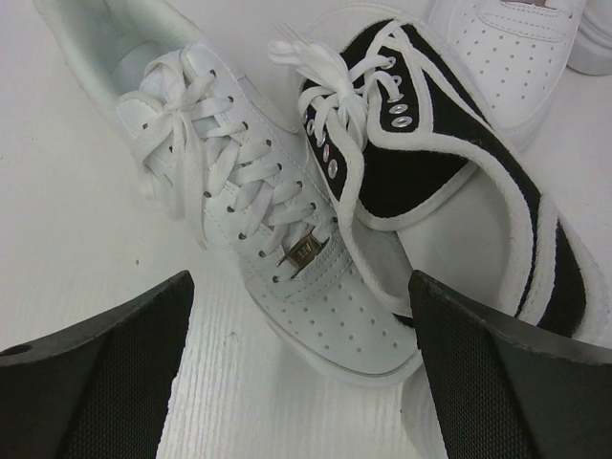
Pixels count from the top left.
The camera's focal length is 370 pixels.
Q1. Moving a pointer rightward across the image, is the white sneaker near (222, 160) reached after the white shoe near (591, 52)?
A1. no

Q2. In standard pixel coordinates, does the white shoe have a larger x-coordinate than the white sneaker?
A2. yes

Q3. Is the sign of range_to(the white shoe) minus range_to(the white sneaker) positive or negative?
A3. positive

Q4. If the white shoe were moved to exactly where the white sneaker is, would it look bigger in the photo?
A4. yes

